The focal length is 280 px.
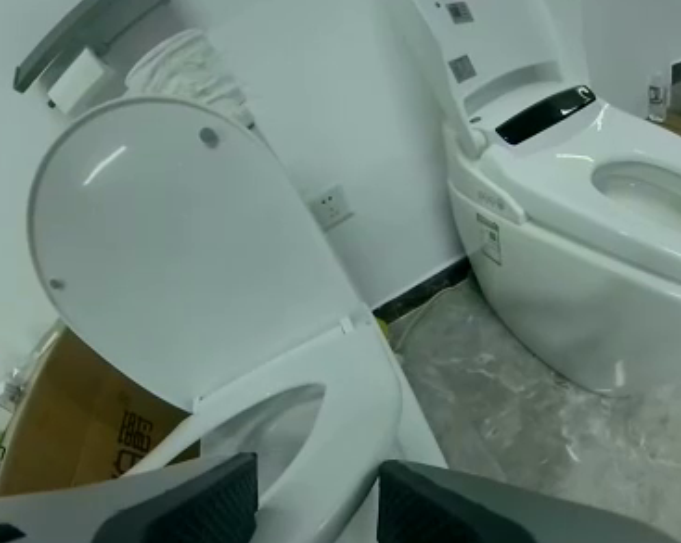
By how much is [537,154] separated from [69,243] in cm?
66.6

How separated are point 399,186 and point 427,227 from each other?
14.8 cm

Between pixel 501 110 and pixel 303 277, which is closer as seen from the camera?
pixel 303 277

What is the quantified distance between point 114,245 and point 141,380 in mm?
218

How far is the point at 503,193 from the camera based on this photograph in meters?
0.428

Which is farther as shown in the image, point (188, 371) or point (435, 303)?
point (435, 303)

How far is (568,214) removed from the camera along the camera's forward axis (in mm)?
333

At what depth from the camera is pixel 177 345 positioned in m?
0.340

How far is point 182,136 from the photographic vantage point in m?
0.242

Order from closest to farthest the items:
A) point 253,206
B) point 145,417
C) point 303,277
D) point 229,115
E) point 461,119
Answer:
point 229,115 < point 253,206 < point 303,277 < point 461,119 < point 145,417

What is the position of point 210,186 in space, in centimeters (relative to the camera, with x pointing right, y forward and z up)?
(-13.0, 27.0, 9.1)

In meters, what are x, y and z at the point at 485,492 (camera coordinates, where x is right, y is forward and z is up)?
(0.041, 0.057, -0.057)

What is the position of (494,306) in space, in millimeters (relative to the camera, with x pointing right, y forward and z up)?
(428, 730, -86)

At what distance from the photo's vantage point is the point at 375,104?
561 millimetres

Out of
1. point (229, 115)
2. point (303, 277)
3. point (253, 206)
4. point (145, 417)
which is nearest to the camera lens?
point (229, 115)

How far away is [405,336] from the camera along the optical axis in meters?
0.845

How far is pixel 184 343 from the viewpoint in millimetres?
342

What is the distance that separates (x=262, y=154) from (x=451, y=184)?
1.506ft

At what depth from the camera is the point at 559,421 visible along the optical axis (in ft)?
1.599

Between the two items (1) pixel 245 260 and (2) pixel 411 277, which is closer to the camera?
(1) pixel 245 260

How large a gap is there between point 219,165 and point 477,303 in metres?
0.794

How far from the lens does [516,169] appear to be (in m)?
0.406

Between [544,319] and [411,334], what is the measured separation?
40.8cm
